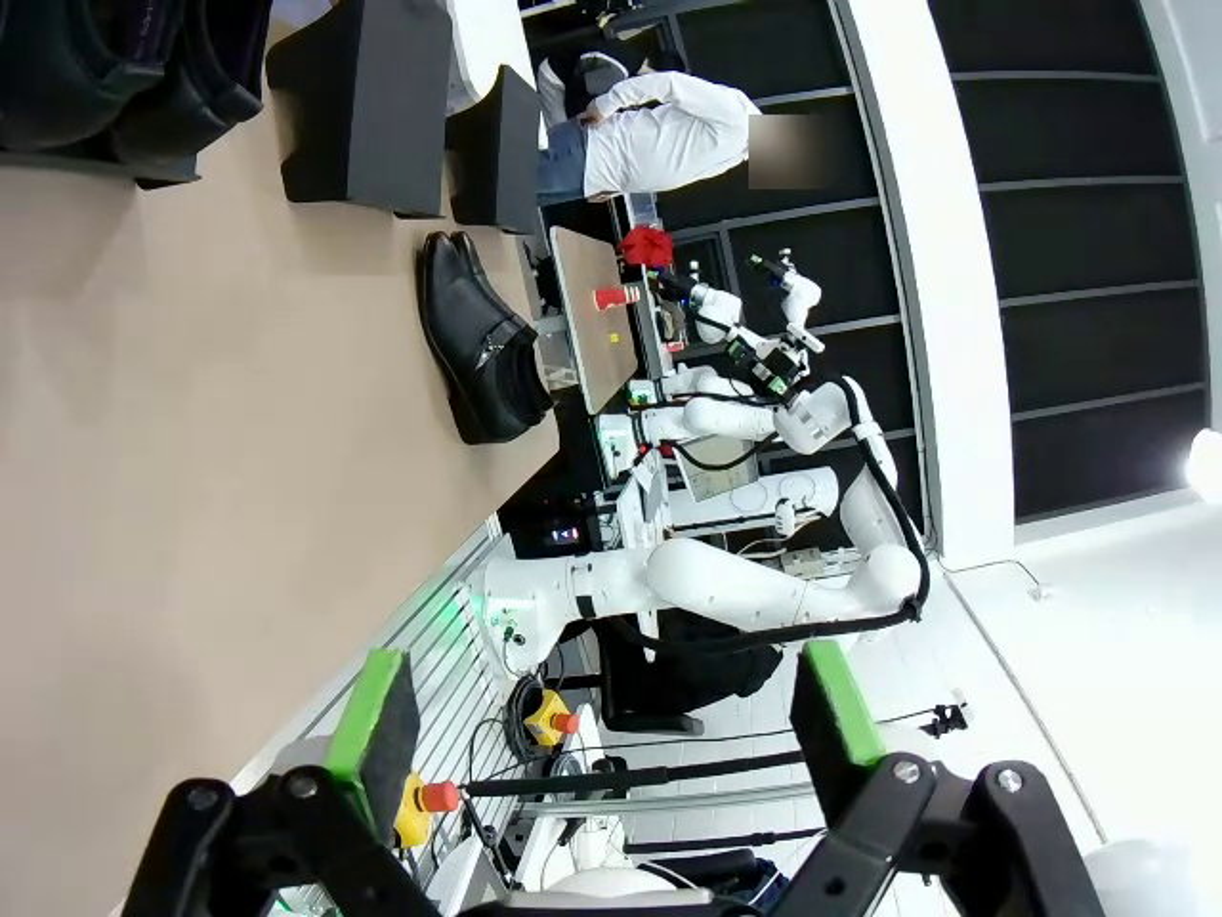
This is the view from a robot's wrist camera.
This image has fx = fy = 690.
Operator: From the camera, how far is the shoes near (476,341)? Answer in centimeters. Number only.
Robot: 80.1
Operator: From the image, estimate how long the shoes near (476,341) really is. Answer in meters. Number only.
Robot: 0.265
